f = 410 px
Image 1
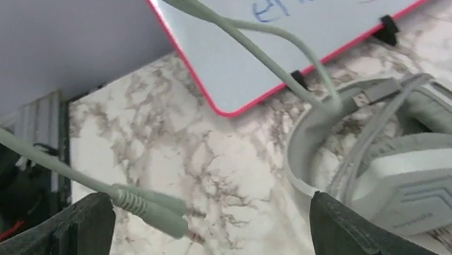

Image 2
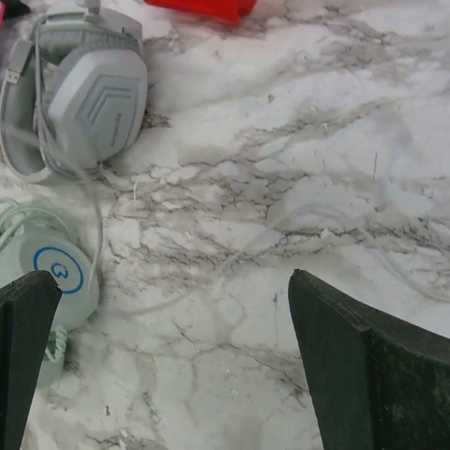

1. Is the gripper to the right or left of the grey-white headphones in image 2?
Right
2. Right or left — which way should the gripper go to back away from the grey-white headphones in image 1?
Left
